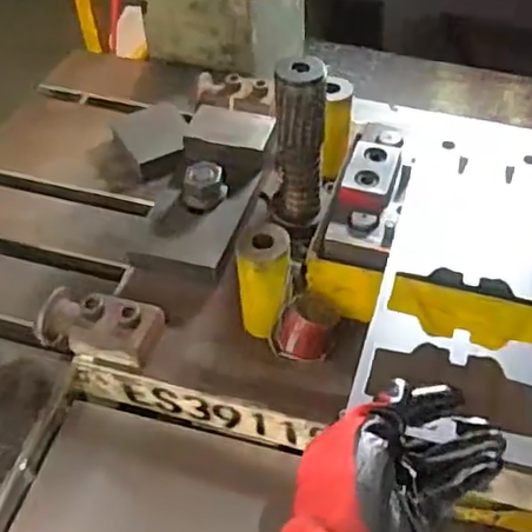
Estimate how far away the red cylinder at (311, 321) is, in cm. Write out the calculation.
Edge pixels: (318, 293), (292, 360)
Actual span ≈ 5.6 cm
Apparent span = √((318 - 292)² + (360 - 293)²) = 72 px
Focal length ≈ 710 px
Distance = focal length × actual span / apparent span = 710 × 5.6 / 72 = 55.2 cm
